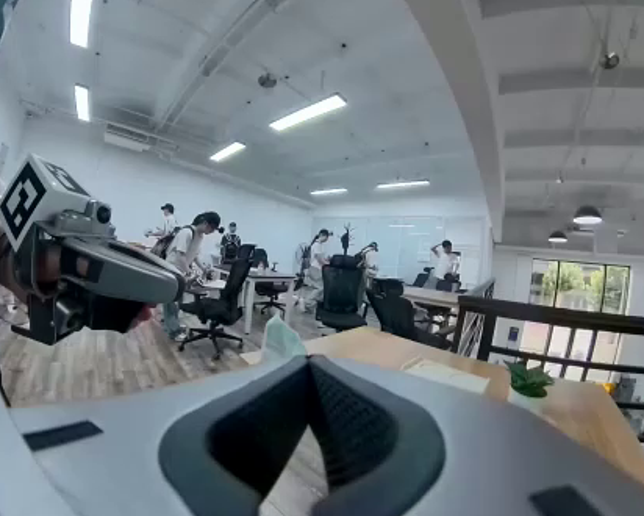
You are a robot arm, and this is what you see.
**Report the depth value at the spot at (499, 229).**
The camera is 472.5 cm from the spot at (499, 229).

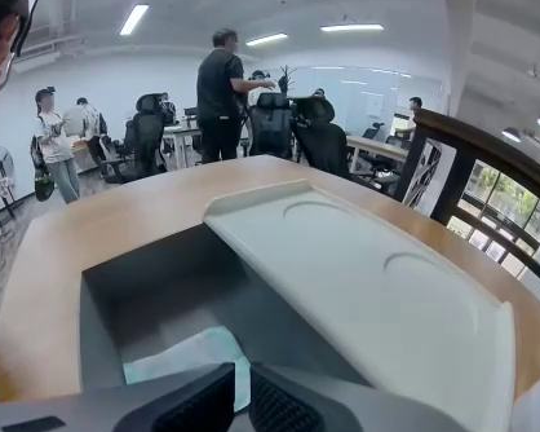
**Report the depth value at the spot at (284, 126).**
The camera is 224.6 cm from the spot at (284, 126).

